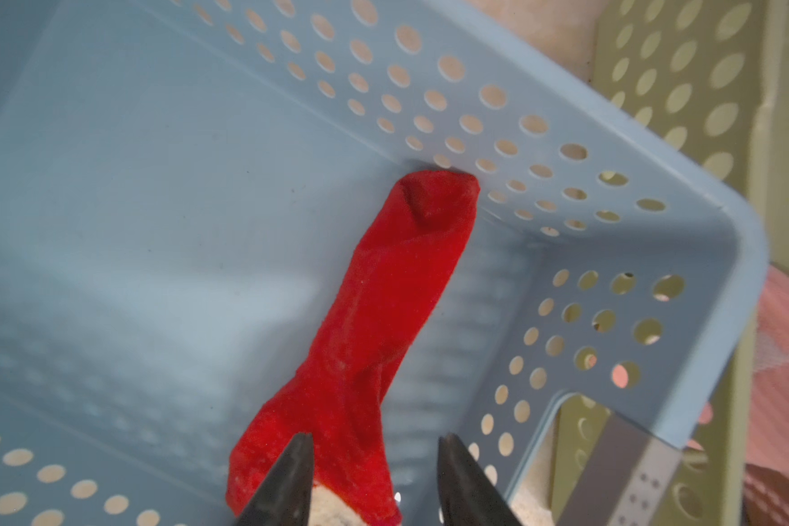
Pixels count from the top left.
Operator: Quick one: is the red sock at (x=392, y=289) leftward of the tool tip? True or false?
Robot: False.
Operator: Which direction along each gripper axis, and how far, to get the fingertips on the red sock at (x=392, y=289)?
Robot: 1.0 centimeters right, 2.8 centimeters up and 4.2 centimeters forward.
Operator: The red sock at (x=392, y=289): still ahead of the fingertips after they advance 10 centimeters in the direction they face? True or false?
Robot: False.
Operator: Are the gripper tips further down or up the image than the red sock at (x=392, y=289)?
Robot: Down.
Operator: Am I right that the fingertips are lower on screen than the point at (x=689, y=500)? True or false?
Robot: False.
